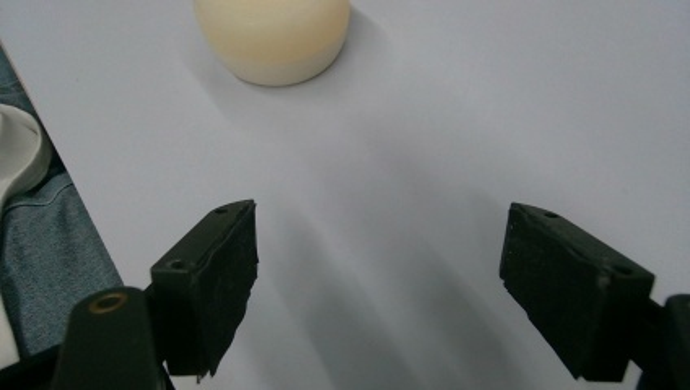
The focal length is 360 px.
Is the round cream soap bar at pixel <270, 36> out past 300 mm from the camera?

No.

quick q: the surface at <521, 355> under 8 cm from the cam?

No.

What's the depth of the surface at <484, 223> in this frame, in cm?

12.9 cm.

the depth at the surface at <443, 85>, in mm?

156 mm.

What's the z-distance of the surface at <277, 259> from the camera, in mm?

130 mm.

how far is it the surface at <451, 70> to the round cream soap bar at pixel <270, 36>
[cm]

8.0 cm.

